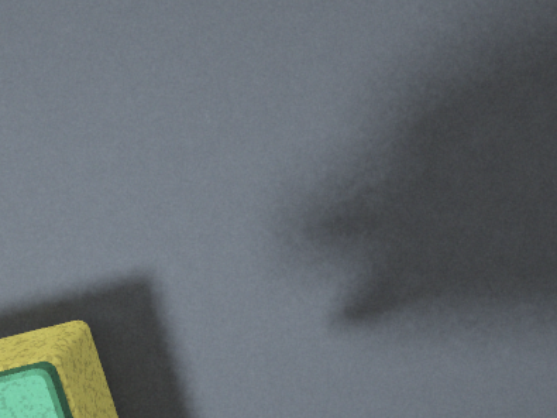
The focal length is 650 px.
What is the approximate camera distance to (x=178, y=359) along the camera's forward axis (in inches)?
6.58

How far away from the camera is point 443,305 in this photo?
0.167m

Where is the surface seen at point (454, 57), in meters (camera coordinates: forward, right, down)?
(0.157, 0.042, -0.036)

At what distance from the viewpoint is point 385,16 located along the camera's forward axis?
15.5 cm

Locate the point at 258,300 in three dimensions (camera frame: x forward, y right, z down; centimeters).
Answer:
(16.5, -0.5, 2.3)

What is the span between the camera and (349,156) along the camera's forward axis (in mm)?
160

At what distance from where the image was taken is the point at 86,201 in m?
0.160

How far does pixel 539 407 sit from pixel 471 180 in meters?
0.065

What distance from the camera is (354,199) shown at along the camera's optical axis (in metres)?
0.162

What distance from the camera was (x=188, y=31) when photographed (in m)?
0.154

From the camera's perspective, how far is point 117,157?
158mm

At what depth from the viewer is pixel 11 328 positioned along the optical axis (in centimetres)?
16.5

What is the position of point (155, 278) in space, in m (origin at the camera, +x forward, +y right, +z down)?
(0.164, -0.031, 0.018)
